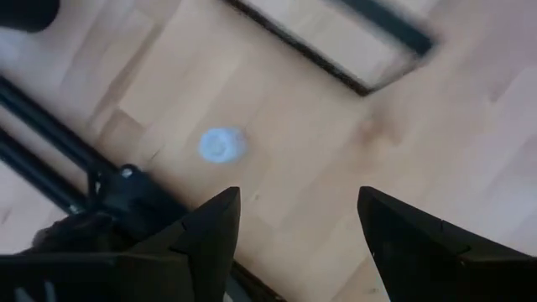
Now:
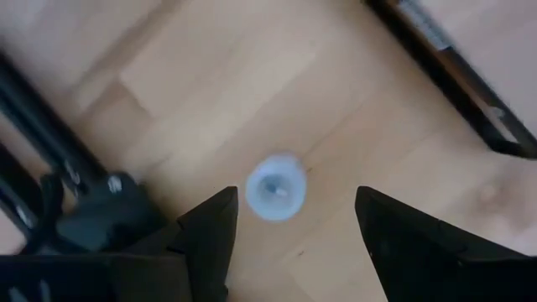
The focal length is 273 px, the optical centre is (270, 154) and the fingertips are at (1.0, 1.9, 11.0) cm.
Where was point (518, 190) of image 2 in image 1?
[388, 116]
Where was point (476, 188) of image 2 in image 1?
[359, 123]
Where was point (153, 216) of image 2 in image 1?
[155, 187]
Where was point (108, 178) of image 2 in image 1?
[122, 170]
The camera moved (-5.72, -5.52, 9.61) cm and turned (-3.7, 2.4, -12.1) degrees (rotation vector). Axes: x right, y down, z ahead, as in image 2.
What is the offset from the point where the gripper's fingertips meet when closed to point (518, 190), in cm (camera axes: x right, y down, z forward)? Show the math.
Match in image 1: (388, 116)
Lens distortion: small
With the camera's turn undone = (388, 116) rotated by (3.7, -2.4, 12.1) degrees = (383, 123)
Disparity in x = 383 − 518 = -135 px
Pixels from centre = 383 − 270 = 113 px
Depth = (focal length × move right − pixels from centre × move ahead) ÷ disparity = (273 × (-5.72) − 113 × 9.61) ÷ (-135) = (-1561.56 − 1085.93) ÷ (-135) = -2647.49 ÷ (-135) = 19.6 cm
Right of the camera ≈ 18.1 cm
Down from the camera ≈ 2.6 cm
Offset = (right, down, depth) − fingertips = (18.1, 2.6, 19.6) − (1.0, 1.9, 11.0) = (17.1, 0.7, 8.6) cm
Between the fingers? no
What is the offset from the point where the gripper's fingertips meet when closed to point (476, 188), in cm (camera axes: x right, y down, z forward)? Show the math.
Match in image 1: (359, 123)
Lens distortion: small
With the camera's turn undone = (359, 123) rotated by (3.7, -2.4, 12.1) degrees = (353, 124)
Disparity in x = 353 − 476 = -123 px
Pixels from centre = 353 − 270 = 83 px
Depth = (focal length × move right − pixels from centre × move ahead) ÷ disparity = (273 × (-5.72) − 83 × 9.61) ÷ (-123) = (-1561.56 − 797.63) ÷ (-123) = -2359.19 ÷ (-123) = 19.2 cm
Right of the camera ≈ 14.7 cm
Down from the camera ≈ 2.4 cm
Offset = (right, down, depth) − fingertips = (14.7, 2.4, 19.2) − (1.0, 1.9, 11.0) = (13.7, 0.5, 8.2) cm
Between the fingers? no
